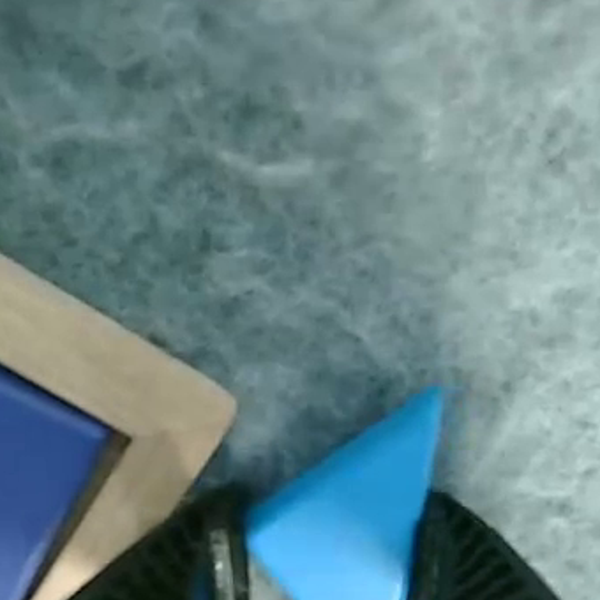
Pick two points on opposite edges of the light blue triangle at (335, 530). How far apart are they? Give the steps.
Actual size ≈ 2.3 cm
Opposite edges: (251, 515), (413, 545)
Apparent size = √((413 − 251)² + (545 − 515)²) = 165 px
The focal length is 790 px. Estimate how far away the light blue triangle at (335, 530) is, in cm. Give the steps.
Depth = focal length × actual size / apparent size = 790 × 2.3 / 165 = 11.0 cm
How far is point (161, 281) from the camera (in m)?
0.109
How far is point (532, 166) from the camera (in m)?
0.104
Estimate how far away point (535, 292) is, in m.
0.110
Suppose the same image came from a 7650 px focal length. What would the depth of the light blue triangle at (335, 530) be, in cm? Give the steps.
Depth = focal length × actual size / apparent size = 7650 × 2.3 / 165 = 106.6 cm
